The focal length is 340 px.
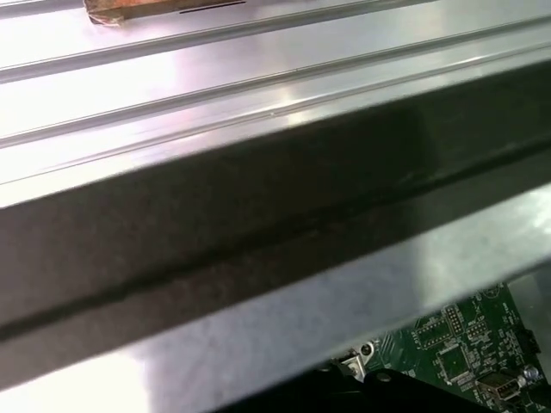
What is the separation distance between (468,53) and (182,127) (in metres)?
0.204

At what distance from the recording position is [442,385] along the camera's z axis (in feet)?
0.594

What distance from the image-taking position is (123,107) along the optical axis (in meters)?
0.195

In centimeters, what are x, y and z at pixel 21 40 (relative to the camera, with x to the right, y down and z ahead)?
(-14.3, -9.6, 19.2)

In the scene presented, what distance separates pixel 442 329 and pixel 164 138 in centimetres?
18.8

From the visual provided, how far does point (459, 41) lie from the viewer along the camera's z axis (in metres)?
0.239

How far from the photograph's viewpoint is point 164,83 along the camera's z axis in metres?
0.202

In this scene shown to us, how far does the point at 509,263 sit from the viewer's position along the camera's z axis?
31 millimetres

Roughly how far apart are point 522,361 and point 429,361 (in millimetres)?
58

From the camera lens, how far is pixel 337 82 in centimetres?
21.7

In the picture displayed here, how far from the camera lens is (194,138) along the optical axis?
0.642 ft

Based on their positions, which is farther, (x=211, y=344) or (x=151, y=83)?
(x=151, y=83)

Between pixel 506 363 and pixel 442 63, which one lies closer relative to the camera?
pixel 506 363

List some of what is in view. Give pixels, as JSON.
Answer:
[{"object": "case wall", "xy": [257, 207]}]

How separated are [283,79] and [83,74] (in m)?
0.117

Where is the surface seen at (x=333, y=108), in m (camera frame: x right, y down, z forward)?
(0.037, -0.063, 0.211)

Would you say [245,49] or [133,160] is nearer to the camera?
[133,160]

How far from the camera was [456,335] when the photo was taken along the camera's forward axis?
0.613 feet
